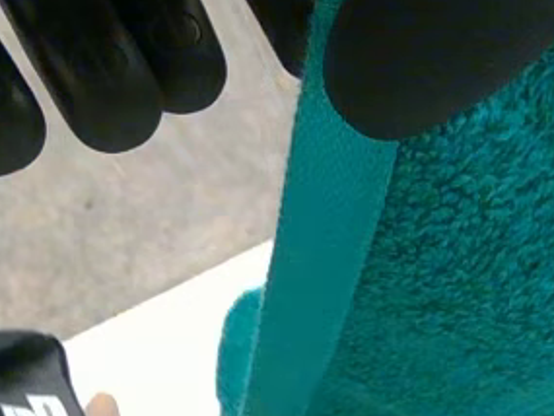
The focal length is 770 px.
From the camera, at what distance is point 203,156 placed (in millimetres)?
675

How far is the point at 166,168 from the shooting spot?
2.186ft

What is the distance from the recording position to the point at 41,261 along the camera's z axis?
645 millimetres

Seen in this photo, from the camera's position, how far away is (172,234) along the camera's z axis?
0.677 meters

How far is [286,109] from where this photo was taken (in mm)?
695

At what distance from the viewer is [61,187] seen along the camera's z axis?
0.641 metres

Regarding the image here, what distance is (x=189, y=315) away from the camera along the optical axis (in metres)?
0.596

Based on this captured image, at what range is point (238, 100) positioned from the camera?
2.223 feet

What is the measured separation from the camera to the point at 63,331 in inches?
25.93
